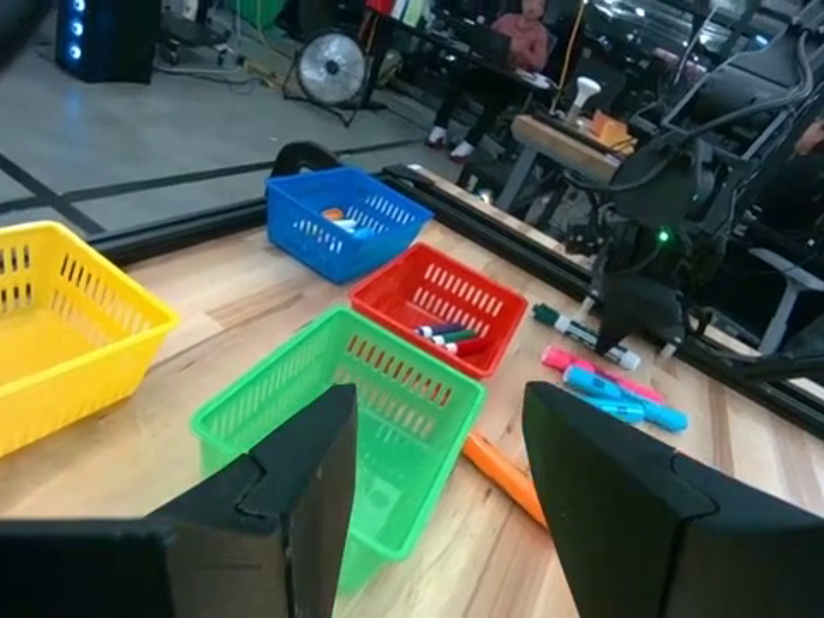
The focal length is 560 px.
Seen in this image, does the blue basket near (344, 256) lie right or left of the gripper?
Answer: left
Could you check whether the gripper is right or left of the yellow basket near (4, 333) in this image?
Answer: right
